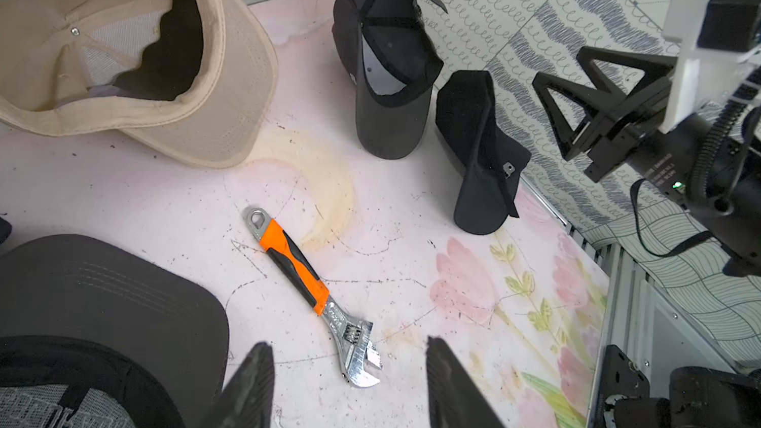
Dragging the mouse pointer from the beige cap at (x=91, y=44) to the wrench at (x=307, y=282) in this image, which way would it move, right or left?
right

In the camera's view, should the gripper head right or left to get from the wrench at (x=307, y=282) to the black cap at (x=481, y=145)?
right

Suppose a coordinate system puts the black cap at (x=481, y=145) at a lower x than the beige cap at (x=91, y=44). Toward which image side, right or left, does x increase?
left

